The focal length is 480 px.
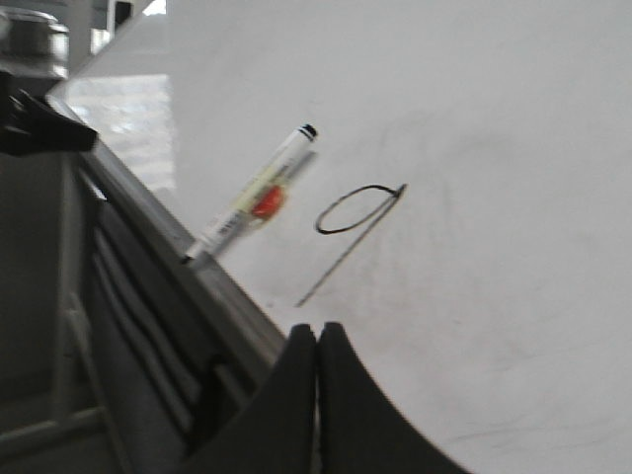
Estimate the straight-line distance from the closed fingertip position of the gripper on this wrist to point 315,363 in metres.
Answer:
0.027

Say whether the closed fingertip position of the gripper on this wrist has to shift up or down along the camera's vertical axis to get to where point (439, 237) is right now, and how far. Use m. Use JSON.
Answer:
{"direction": "up", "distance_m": 0.025}

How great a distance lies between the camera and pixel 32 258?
108.1 centimetres

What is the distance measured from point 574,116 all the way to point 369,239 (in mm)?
141

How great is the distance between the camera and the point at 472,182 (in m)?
0.298

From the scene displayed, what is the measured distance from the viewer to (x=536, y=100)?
30.7 centimetres

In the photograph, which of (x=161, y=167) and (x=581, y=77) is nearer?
(x=581, y=77)

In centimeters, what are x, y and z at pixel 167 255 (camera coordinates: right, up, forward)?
(-12.8, -2.4, 40.8)

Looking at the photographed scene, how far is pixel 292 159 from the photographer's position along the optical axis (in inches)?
14.50

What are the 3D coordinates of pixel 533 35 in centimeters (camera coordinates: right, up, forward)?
(14.8, 13.2, 33.7)

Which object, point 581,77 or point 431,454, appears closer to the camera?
point 431,454

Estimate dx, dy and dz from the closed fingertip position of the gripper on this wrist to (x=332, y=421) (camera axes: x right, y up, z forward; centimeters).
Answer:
(0.1, 0.2, -4.4)

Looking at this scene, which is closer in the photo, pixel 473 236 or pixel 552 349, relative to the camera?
pixel 552 349

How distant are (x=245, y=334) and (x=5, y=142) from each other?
27.3 centimetres

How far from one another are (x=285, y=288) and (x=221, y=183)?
143 millimetres

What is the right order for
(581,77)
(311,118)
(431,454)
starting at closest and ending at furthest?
(431,454) < (581,77) < (311,118)

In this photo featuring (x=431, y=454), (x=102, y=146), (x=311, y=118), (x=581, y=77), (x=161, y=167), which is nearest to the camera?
(x=431, y=454)

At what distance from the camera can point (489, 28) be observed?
14.27 inches

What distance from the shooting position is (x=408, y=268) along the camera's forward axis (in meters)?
0.286

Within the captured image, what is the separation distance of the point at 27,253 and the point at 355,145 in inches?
38.68

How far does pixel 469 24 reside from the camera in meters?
0.375

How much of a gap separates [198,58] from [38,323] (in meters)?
0.877

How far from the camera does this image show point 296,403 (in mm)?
78

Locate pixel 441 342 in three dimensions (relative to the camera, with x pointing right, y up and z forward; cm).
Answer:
(6.3, -6.0, 25.2)

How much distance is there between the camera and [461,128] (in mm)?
325

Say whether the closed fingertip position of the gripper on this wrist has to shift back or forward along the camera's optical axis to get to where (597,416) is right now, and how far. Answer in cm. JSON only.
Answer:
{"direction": "forward", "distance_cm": 8.7}
